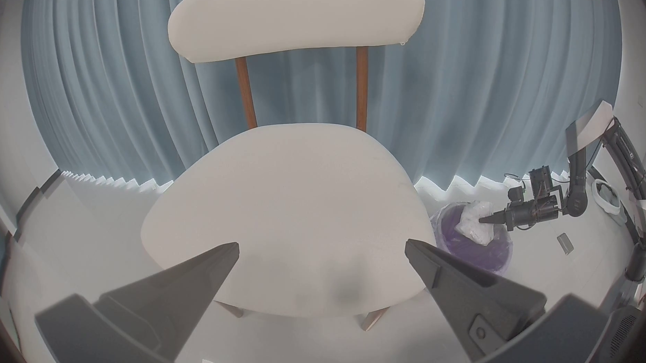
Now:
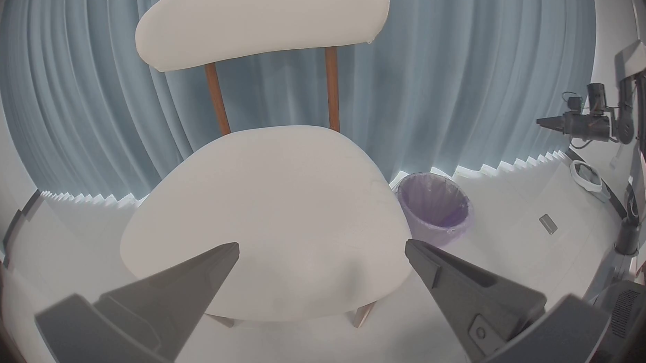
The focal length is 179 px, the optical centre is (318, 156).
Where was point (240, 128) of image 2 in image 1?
[266, 123]
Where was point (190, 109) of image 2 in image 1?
[218, 101]
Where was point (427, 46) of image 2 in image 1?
[457, 51]
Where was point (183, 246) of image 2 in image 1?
[206, 234]
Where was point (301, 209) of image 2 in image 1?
[328, 207]
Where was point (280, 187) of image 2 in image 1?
[307, 184]
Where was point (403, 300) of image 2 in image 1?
[413, 308]
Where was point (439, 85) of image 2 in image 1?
[468, 91]
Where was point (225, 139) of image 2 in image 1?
[251, 133]
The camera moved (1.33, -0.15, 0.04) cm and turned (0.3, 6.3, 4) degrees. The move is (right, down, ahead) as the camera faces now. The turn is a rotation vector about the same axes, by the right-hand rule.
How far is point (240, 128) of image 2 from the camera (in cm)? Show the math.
Same point in image 1: (266, 123)
Lens distortion: small
Without the rotation = (266, 123) rotated by (-0.3, -6.3, -4) degrees = (242, 127)
Parallax in x = 242 − 240 = 2 px, too small to triangulate
Depth ≈ 55.5 cm
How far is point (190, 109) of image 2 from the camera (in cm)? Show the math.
Same point in image 1: (218, 101)
Lens distortion: too large to triangulate
Depth ≈ 50.7 cm
